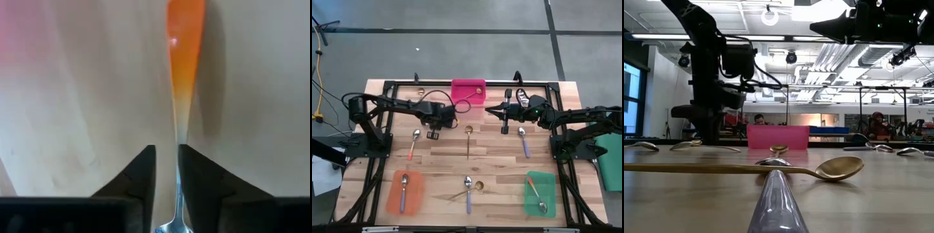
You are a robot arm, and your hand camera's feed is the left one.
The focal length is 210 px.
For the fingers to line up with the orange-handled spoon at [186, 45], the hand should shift 0.005 metres right.
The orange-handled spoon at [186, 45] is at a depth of 0.089 metres.
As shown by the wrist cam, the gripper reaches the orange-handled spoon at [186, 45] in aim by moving up.
